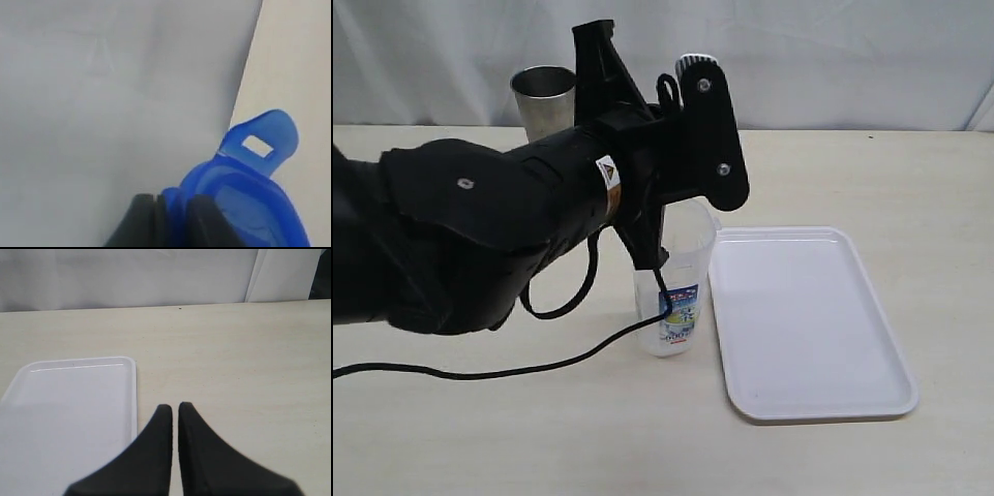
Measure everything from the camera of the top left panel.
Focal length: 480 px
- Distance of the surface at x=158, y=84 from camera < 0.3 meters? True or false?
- False
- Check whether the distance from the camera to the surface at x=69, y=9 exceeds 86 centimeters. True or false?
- False
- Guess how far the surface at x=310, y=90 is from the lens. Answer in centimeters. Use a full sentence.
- The z-distance from the camera to the surface at x=310, y=90 is 47.7 centimeters.
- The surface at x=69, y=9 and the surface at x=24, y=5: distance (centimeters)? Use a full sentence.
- A string stretched from the surface at x=69, y=9 to the surface at x=24, y=5 would measure 4.5 centimeters.
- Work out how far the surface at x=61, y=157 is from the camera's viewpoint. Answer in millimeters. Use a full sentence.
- The camera sees the surface at x=61, y=157 at a depth of 517 millimeters.
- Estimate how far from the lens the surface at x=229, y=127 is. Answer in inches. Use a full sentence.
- The distance from the camera to the surface at x=229, y=127 is 23.3 inches.
